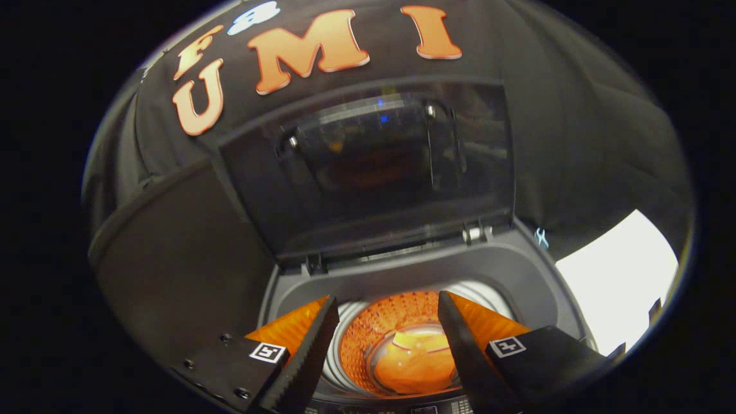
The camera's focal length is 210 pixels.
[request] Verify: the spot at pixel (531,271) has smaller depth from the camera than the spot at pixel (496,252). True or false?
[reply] true
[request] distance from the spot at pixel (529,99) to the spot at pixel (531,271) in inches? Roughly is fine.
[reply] roughly 32 in
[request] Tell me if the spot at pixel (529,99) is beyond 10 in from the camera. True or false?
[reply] true
